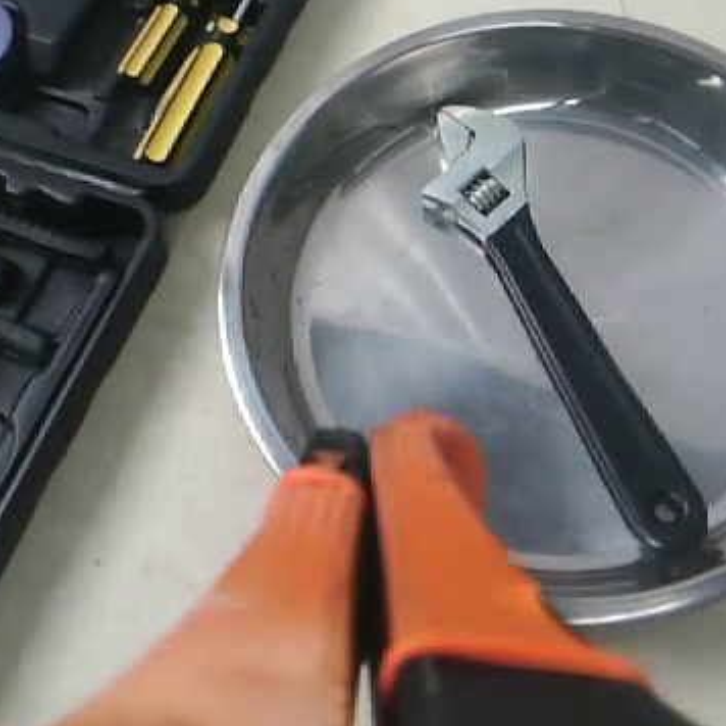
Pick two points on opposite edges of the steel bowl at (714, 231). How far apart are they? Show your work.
Real span: about 18.0 cm
Opposite edges: (489, 461), (705, 45)
Span in pixels = sqrt((705 - 489)^2 + (461 - 45)^2) = 469 px
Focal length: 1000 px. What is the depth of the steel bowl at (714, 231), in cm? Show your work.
Depth = focal length * real span / span in pixels = 1000 * 18.0 / 469 = 38.4 cm
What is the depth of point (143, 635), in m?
0.340
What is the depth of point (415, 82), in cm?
41.3
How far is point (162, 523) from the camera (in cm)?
35.8
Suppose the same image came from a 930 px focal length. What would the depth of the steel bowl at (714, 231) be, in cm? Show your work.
Depth = focal length * real span / span in pixels = 930 * 18.0 / 469 = 35.7 cm
